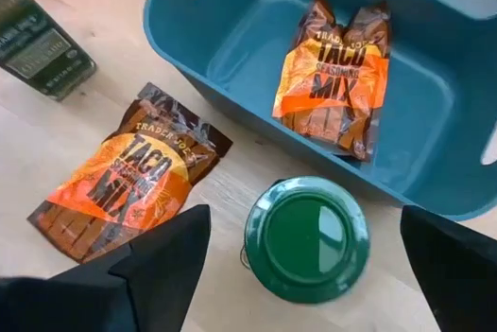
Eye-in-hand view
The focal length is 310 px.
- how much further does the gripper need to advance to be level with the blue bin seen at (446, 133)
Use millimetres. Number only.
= 115
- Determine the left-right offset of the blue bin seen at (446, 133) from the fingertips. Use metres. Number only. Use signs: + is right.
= 0.111
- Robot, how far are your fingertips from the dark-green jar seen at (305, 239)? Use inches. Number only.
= 0.3
